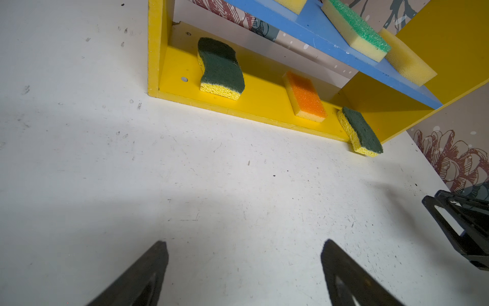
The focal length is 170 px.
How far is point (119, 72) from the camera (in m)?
0.23
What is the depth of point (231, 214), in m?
0.20
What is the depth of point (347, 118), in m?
0.39
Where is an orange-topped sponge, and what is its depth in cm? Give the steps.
Position in the image: (306, 96)
Opposite edges: (291, 71), (314, 121)
Size in pixels = sqrt((314 - 291)^2 + (121 - 71)^2) = 55 px
Actual size ≈ 12.2 cm
Distance = focal length * actual size / size in pixels = 170 * 12.2 / 55 = 37.7 cm
